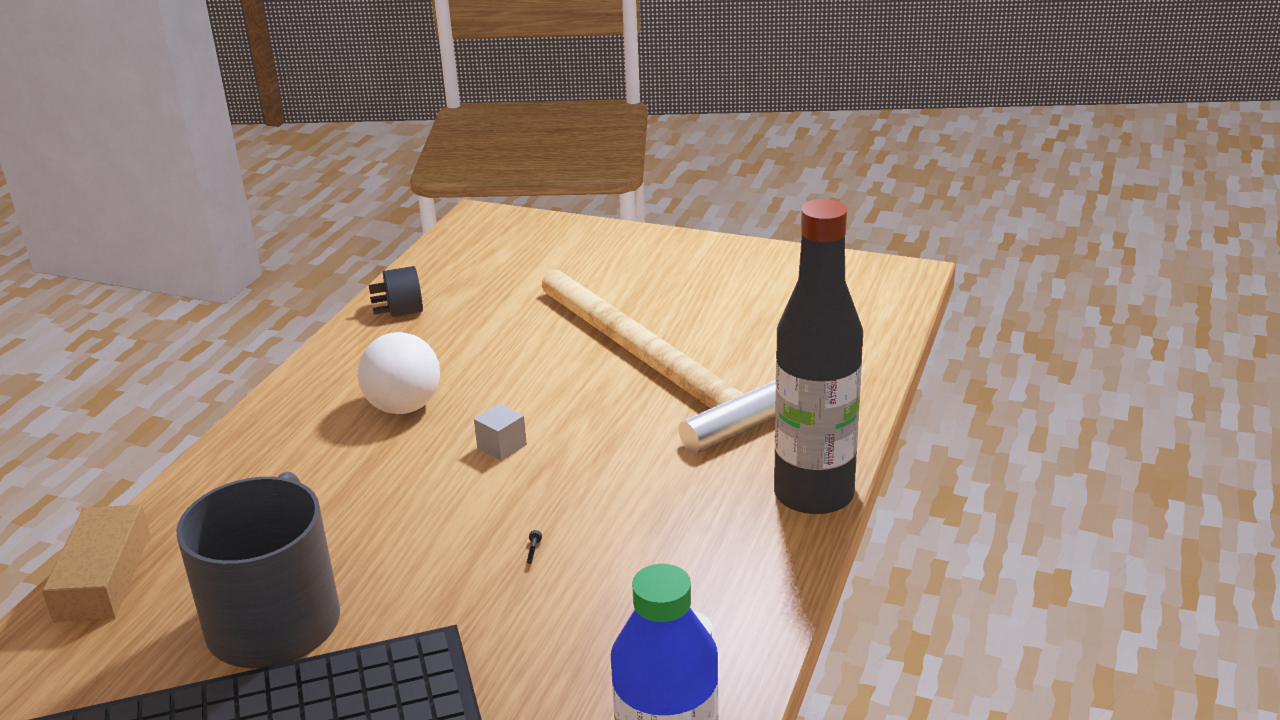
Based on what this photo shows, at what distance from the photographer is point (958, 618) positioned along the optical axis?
2176mm

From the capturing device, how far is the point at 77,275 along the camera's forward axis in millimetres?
3275

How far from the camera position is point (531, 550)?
3.177 ft

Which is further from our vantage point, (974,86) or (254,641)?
(974,86)

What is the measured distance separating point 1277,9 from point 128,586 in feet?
12.292

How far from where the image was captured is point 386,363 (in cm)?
109.4

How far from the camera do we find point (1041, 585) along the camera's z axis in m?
2.235

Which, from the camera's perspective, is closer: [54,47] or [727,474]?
[727,474]

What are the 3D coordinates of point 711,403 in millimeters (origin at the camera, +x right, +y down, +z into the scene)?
(58, 35, 1106)

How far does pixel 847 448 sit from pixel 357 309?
0.528 m

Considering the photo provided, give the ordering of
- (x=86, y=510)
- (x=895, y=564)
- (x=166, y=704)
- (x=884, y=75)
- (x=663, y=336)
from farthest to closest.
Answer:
(x=884, y=75) > (x=895, y=564) > (x=663, y=336) > (x=86, y=510) > (x=166, y=704)

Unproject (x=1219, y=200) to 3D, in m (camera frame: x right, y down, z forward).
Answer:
(1.443, -0.397, 3.420)

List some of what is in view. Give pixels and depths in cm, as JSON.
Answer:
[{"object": "ball", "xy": [398, 373], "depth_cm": 109.4}, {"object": "cube", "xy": [500, 431], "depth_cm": 106.1}]

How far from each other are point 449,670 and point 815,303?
0.338 m

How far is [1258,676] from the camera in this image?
204.6cm

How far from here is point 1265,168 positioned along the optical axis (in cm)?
357.0

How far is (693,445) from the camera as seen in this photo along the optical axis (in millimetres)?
1066

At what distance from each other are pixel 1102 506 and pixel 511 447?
161.9cm
